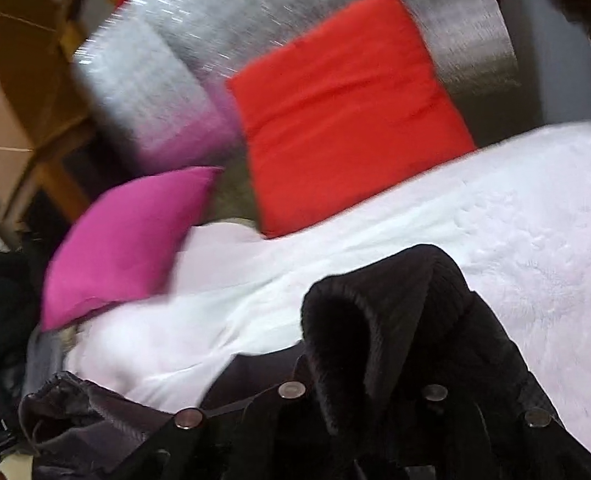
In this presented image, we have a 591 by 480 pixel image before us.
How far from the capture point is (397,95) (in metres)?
0.47

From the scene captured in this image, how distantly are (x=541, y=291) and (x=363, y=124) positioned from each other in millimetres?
365

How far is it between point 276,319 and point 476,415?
33.5cm

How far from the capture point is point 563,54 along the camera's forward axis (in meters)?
0.46

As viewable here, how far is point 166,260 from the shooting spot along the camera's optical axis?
1.562 feet

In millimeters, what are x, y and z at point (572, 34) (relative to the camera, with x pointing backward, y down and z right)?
(-425, -440, 551)

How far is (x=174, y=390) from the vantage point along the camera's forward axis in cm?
41.5

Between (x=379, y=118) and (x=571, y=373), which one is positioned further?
(x=379, y=118)

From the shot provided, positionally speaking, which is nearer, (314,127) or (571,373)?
(571,373)

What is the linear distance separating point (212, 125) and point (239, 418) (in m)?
0.76

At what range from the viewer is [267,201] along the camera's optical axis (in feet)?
1.90

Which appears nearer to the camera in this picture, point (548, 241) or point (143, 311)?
point (548, 241)

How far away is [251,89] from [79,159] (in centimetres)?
50.4

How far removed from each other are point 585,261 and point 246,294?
39.2cm

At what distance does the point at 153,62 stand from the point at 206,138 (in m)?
0.23

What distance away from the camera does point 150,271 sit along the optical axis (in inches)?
17.16

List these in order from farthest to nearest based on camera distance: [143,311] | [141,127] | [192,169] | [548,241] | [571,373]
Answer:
[141,127]
[192,169]
[143,311]
[548,241]
[571,373]

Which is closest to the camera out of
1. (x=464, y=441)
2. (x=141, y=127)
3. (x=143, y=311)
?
(x=464, y=441)

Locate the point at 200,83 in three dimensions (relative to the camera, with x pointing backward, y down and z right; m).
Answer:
(-0.679, -0.341, -0.224)

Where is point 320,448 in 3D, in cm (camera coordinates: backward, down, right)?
(-6.9, 5.0, 0.4)

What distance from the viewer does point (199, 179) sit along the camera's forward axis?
63.7cm

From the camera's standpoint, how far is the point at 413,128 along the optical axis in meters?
0.46

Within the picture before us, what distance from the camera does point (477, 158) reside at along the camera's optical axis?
39.9 cm
